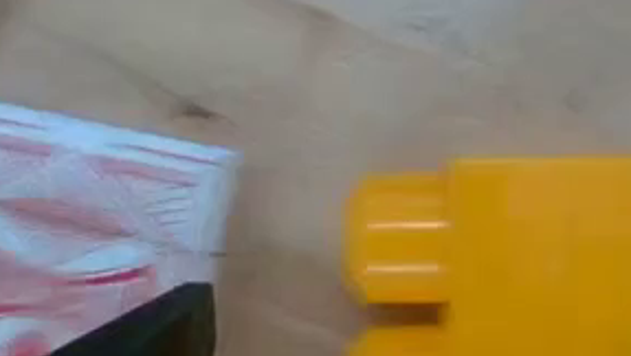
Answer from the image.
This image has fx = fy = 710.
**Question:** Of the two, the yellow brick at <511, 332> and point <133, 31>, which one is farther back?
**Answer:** I think point <133, 31>.

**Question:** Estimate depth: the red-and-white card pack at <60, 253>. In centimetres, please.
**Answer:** I'd estimate 15.3 cm.

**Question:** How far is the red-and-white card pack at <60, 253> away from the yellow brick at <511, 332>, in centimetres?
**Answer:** I get 9.3 cm.

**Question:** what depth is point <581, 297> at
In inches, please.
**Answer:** The camera is 5.1 in from point <581, 297>.

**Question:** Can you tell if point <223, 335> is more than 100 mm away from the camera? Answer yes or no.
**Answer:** yes

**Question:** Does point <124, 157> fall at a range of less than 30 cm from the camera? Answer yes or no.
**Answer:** yes

